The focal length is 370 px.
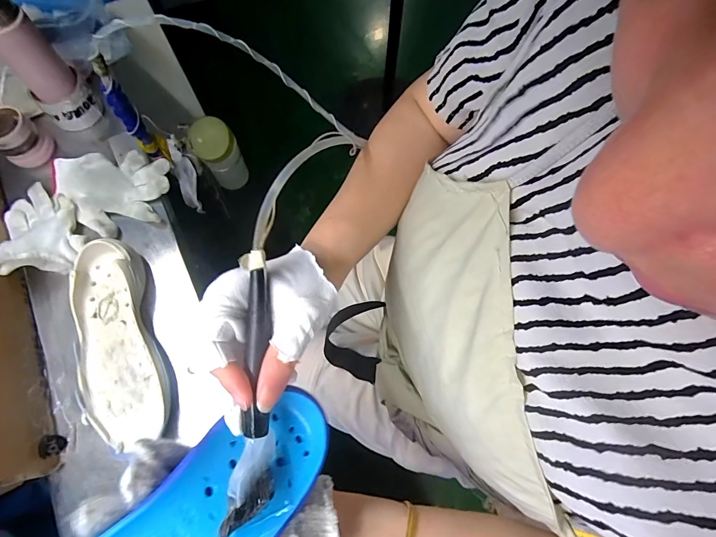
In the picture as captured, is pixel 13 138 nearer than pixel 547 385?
No

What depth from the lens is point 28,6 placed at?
0.648m

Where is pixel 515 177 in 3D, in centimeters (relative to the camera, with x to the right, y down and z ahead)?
(8.4, -4.8, 20.2)

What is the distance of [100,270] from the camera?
50.1 cm

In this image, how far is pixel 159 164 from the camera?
0.564 meters

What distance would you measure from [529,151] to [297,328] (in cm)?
15.9

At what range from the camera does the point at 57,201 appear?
1.756 feet

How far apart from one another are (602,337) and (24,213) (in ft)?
2.398

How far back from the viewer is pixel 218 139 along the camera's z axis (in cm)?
64.2

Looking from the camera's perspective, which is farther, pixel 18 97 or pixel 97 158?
pixel 18 97

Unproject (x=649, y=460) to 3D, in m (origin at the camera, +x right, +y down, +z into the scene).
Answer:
(0.116, 0.077, 0.148)

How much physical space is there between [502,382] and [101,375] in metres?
0.484

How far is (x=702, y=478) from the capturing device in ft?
0.466

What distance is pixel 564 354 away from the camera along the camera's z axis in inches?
7.12

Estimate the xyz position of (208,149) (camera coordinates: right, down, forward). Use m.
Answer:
(-0.262, -0.207, 0.651)

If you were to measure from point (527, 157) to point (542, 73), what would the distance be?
0.039 metres

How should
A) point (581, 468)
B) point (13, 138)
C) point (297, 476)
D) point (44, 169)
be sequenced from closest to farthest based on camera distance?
point (581, 468) < point (297, 476) < point (13, 138) < point (44, 169)

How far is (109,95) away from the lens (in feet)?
1.523

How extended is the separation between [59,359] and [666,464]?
2.080ft

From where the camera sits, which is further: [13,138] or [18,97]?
[18,97]

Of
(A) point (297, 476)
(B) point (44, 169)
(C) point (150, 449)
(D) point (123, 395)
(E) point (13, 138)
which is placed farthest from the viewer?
(B) point (44, 169)

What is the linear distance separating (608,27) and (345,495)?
31.8 centimetres

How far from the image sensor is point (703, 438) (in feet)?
0.487
